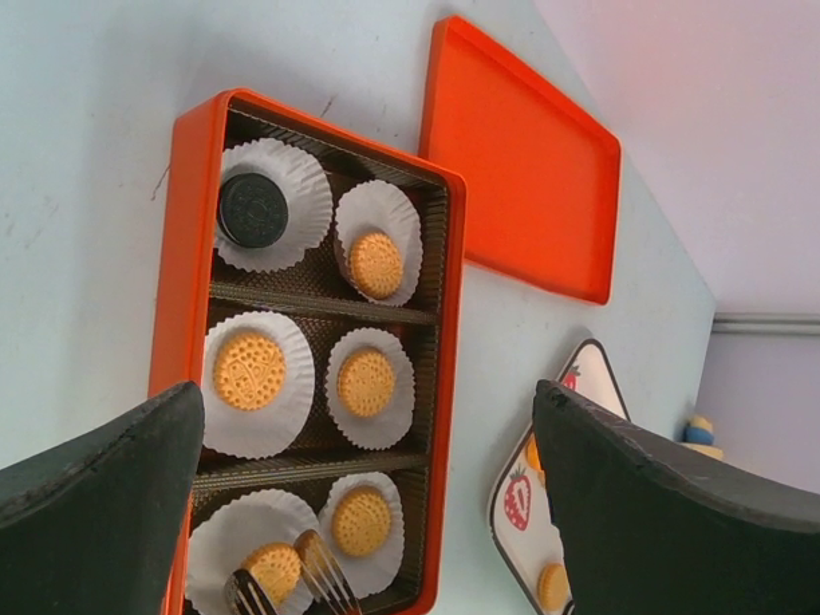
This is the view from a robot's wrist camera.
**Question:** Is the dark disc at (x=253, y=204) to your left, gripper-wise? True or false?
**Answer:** true

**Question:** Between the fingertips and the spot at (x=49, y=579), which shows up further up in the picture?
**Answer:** the fingertips

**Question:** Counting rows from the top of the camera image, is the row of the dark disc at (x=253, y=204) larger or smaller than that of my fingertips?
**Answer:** smaller

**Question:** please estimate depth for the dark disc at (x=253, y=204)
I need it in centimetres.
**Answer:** 35.5 cm

